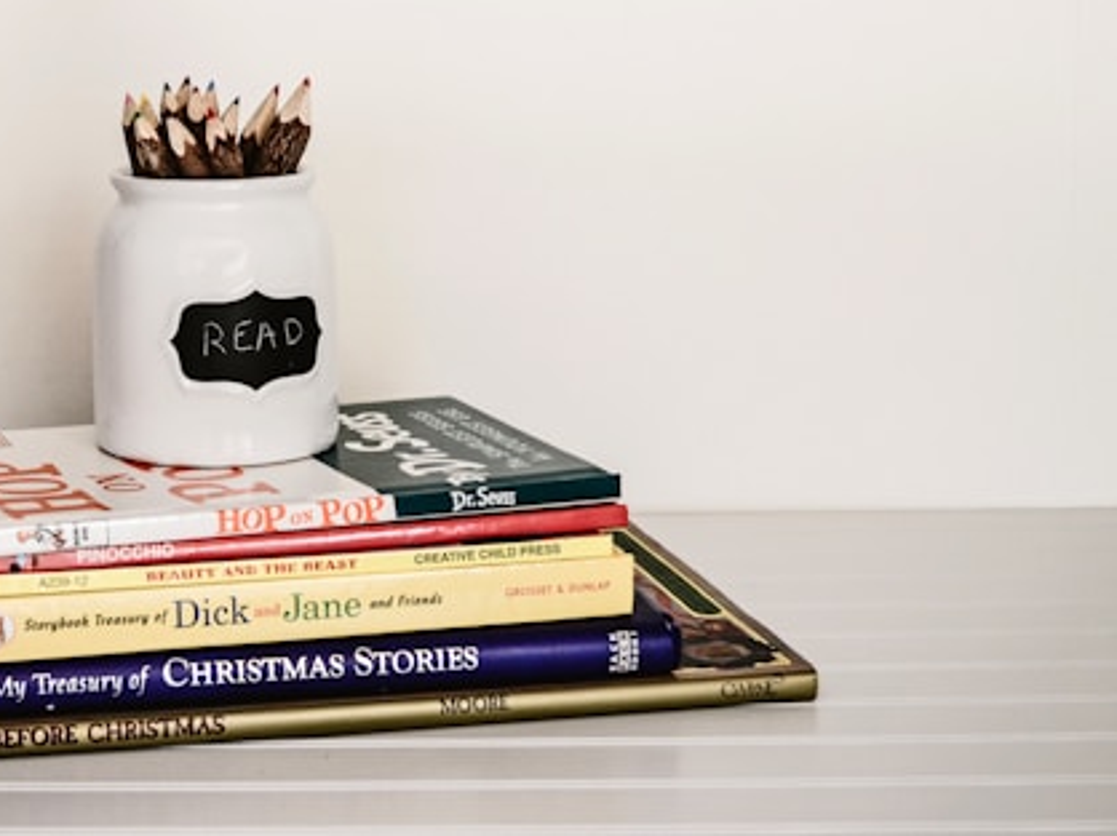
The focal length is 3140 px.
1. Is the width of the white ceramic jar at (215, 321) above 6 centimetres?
yes
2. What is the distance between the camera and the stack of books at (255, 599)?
about 105.9 centimetres
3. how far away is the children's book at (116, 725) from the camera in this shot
about 103.8 centimetres
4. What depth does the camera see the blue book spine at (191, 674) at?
about 104.9 centimetres
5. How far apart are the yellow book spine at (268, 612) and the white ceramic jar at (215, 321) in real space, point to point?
about 13.3 centimetres
